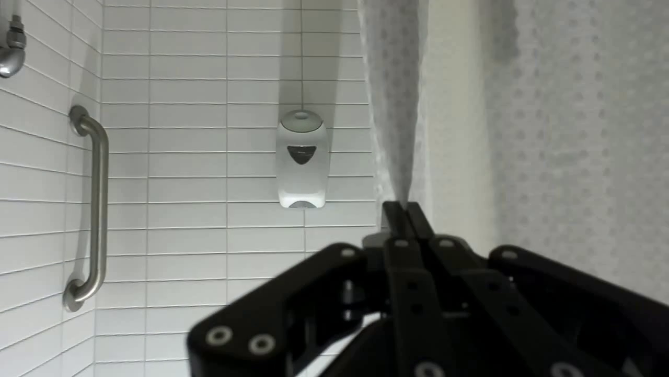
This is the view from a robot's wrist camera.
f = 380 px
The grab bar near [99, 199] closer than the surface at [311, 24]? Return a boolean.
true
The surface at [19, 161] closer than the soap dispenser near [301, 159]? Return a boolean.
true
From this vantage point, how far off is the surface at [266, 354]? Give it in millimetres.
86
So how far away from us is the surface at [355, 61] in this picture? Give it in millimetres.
1153
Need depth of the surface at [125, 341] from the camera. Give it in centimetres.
106.3
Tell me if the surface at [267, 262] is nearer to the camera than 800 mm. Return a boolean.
false
